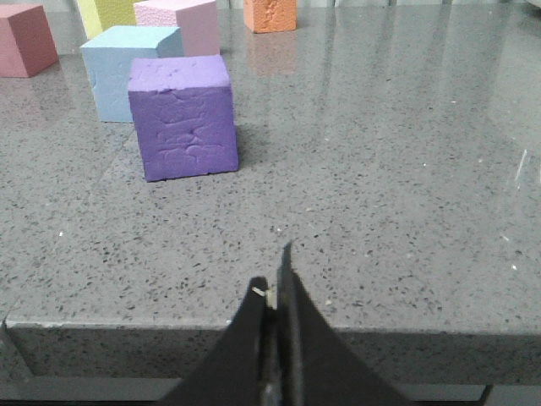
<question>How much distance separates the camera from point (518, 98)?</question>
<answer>Its depth is about 35.8 cm.</answer>
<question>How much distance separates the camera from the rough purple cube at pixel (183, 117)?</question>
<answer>Its depth is about 24.5 cm.</answer>
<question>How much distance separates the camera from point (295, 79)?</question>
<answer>Its depth is about 41.3 cm.</answer>
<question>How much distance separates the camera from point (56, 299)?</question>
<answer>Its depth is about 18.6 cm.</answer>
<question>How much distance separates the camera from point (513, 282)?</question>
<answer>Its depth is about 18.8 cm.</answer>
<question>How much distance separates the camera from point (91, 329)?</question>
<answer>Its depth is about 17.5 cm.</answer>
